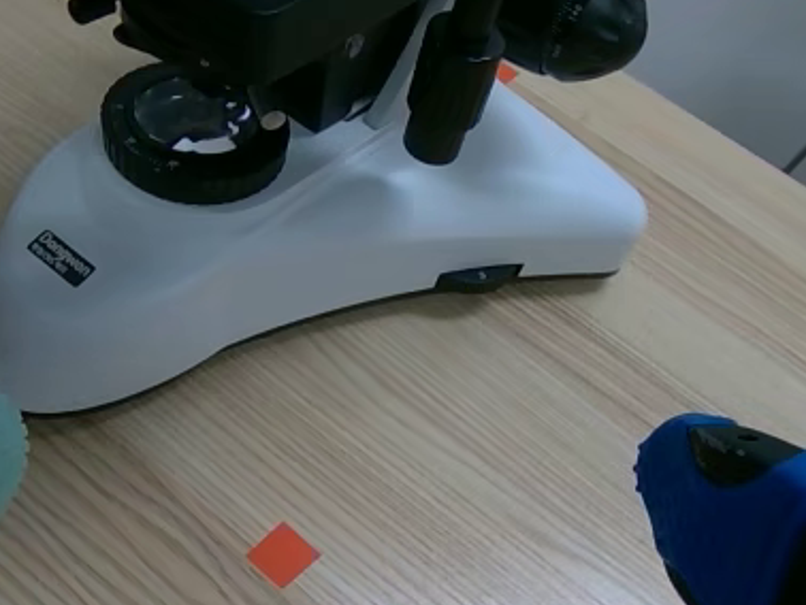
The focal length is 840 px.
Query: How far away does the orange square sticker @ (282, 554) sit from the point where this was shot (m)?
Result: It's 0.304 m away.
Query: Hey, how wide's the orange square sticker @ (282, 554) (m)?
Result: It measures about 0.019 m.
